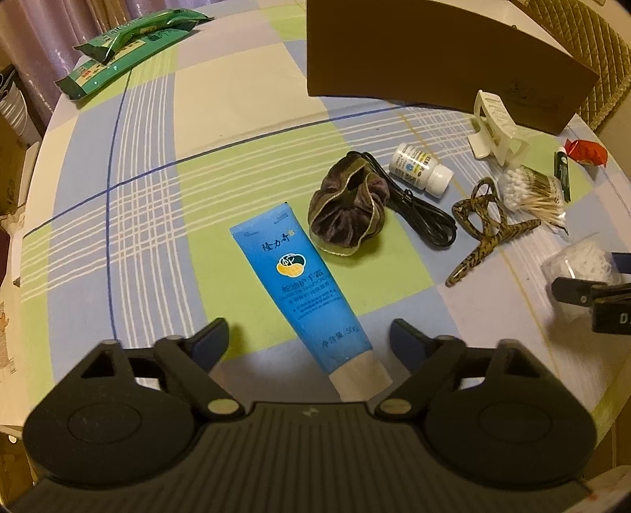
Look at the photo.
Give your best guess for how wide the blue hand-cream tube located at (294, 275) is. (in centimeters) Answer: Close to 3.3 cm.
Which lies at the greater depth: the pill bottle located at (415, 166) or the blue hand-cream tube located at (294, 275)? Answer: I think the pill bottle.
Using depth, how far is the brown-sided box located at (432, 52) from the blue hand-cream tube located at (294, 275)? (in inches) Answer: Roughly 8.8 in in a straight line.
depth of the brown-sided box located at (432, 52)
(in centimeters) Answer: It's 20.0 cm away.
